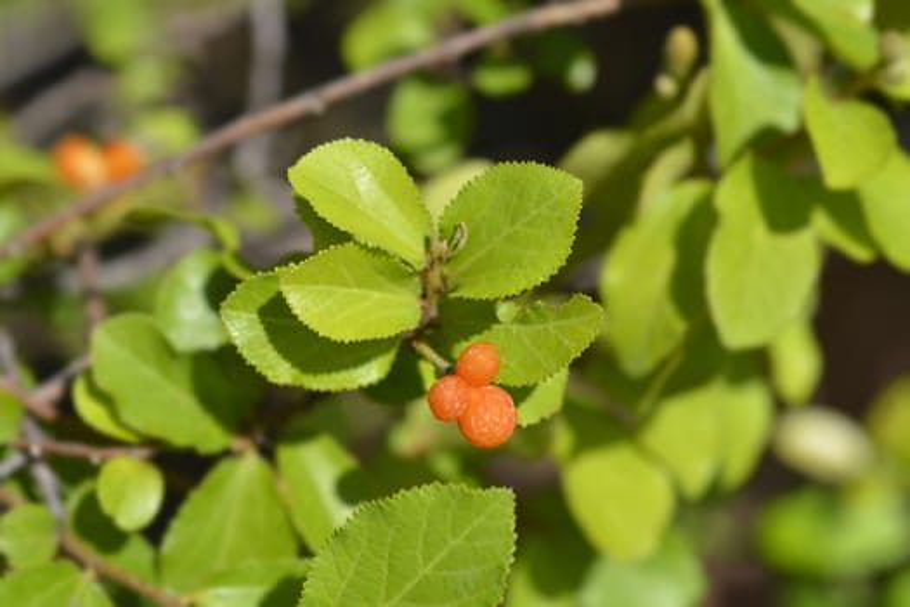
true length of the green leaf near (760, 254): 28 mm
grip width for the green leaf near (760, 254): 17 mm
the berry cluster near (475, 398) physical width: 12 mm
